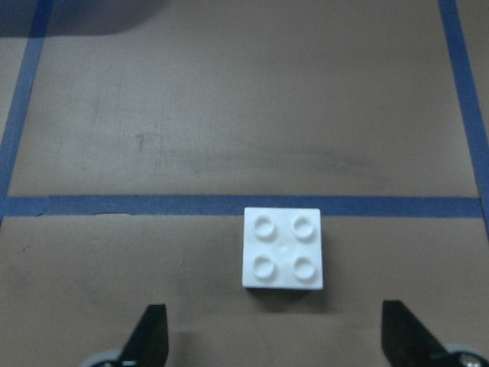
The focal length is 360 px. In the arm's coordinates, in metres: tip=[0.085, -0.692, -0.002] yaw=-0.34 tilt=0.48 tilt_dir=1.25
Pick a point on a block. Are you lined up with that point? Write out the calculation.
Block: pixel (283, 258)
Where the gripper would land: (272, 311)
Error right in the picture ≈ 0.004 m
Error up in the picture ≈ 0.019 m
Picture right, in the arm's axes = (cos(yaw), sin(yaw)) = (cos(-0.34), sin(-0.34)) = (0.943, -0.333)
Picture up, in the arm's axes = (-sin(yaw), cos(yaw)) = (0.333, 0.943)
Move = error right * picture right + error up * picture up = 0.004 * (0.943, -0.333) + 0.019 * (0.333, 0.943) = (0.010, 0.017) m
Goal = tip + move = (0.085, -0.692) + (0.010, 0.017) = (0.095, -0.675) m
Length of the move = sqrt(0.010^2 + 0.017^2) = 0.01972 m
Lined up (within 0.02 m)? 0.01972 < 0.02, so yes
